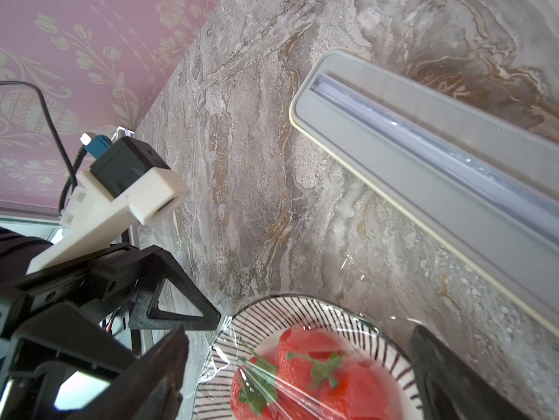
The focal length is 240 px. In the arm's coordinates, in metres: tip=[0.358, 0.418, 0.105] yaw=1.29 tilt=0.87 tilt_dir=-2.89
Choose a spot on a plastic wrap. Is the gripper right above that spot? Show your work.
Plastic wrap: at (300, 360)
Spot straight below the gripper: (347, 317)
Error right in the picture: about -0.028 m
Error up in the picture: about -0.025 m
Picture right, in the arm's axes = (cos(yaw), sin(yaw)) = (cos(1.29), sin(1.29)) = (0.277, 0.961)
Picture up, in the arm's axes = (-sin(yaw), cos(yaw)) = (-0.961, 0.277)
Move = error right * picture right + error up * picture up = -0.028 * (0.277, 0.961) + (-0.025) * (-0.961, 0.277) = (0.016, -0.034) m
Target = tip + move = (0.358, 0.418) + (0.016, -0.034) = (0.374, 0.384) m
Length of the move = sqrt(0.016^2 + (-0.034)^2) = 0.038 m
Lined up (within 0.02 m)? 0.038 >= 0.02, so no
